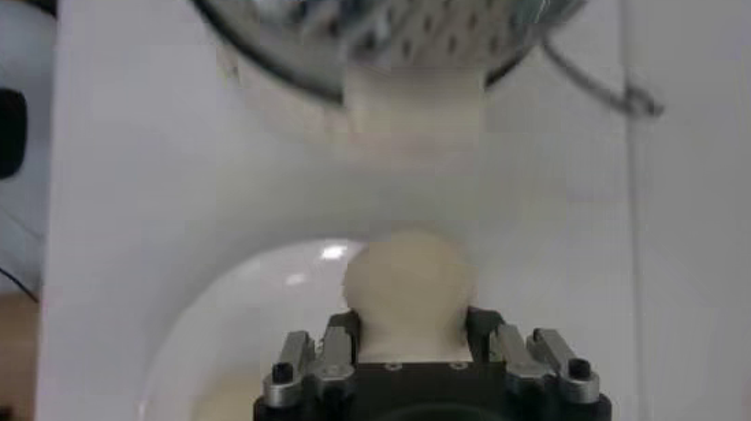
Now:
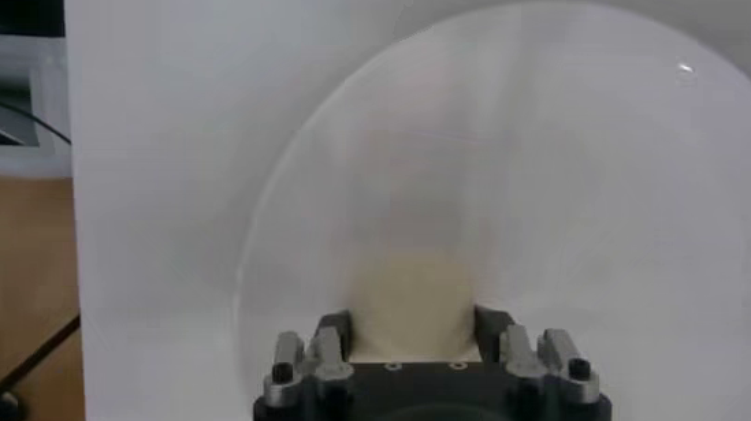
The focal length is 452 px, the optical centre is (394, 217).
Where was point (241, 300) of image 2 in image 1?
[142, 413]
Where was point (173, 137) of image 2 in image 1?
[106, 314]
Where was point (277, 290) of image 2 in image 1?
[165, 405]
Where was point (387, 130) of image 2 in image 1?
[235, 308]
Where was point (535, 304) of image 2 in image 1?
hidden
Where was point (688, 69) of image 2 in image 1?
hidden
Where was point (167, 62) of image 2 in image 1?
[105, 270]
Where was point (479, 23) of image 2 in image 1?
[285, 251]
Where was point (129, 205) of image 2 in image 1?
[74, 356]
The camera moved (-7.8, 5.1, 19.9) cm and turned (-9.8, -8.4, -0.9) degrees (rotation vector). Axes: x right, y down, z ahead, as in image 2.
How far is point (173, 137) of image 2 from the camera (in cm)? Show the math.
Same point in image 1: (106, 314)
Lens distortion: small
Without the rotation = (106, 314) rotated by (9.8, 8.4, 0.9) degrees = (196, 227)
Disparity in y = 227 - 137 = 90 px
Pixels from centre = 227 - 217 = 10 px
Depth = (focal length × move down - pixels from centre × move ahead) / disparity = (452 × 5.1 - 10 × 19.9) / 90 = (2305.2 - 199) / 90 = 2106.2 / 90 = 23.4 cm
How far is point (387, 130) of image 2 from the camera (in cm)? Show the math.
Same point in image 1: (235, 308)
Lens distortion: small
Without the rotation = (235, 308) rotated by (9.8, 8.4, 0.9) degrees = (308, 226)
Disparity in y = 226 - 130 = 96 px
Pixels from centre = 226 - 217 = 9 px
Depth = (focal length × move down - pixels from centre × move ahead) / disparity = (452 × 5.1 - 9 × 19.9) / 96 = (2305.2 - 179.1) / 96 = 2126.1 / 96 = 22.1 cm
